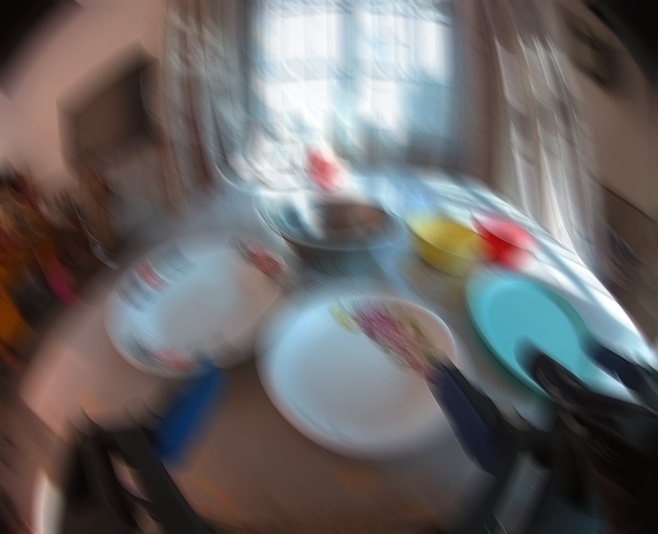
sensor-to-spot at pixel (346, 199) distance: 389 mm
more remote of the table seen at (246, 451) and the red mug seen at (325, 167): the red mug
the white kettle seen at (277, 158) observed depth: 688 mm
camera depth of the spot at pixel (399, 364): 195 mm
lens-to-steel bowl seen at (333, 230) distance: 388 mm
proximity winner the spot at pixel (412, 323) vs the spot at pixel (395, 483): the spot at pixel (395, 483)
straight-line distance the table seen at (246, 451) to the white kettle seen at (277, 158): 749 mm
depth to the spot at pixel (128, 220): 1287 mm
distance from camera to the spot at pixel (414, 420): 150 mm
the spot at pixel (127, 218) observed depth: 1278 mm
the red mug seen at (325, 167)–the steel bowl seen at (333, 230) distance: 337 mm
